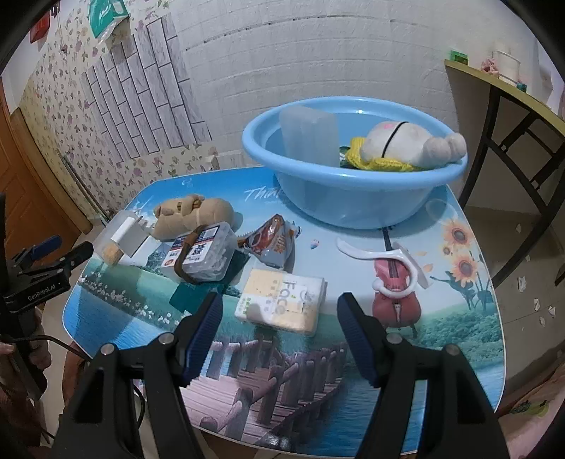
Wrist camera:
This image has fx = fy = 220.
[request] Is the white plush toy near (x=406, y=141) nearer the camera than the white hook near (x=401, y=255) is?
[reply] Yep.
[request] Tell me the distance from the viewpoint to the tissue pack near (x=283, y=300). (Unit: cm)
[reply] I'd estimate 15.8 centimeters.
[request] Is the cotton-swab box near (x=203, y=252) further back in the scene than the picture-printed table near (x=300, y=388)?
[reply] Yep.
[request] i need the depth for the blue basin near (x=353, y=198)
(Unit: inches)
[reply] Looks like 6.6 inches.
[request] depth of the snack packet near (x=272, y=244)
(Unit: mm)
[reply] Around 194 millimeters.
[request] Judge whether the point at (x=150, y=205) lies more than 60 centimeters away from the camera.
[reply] Nope.
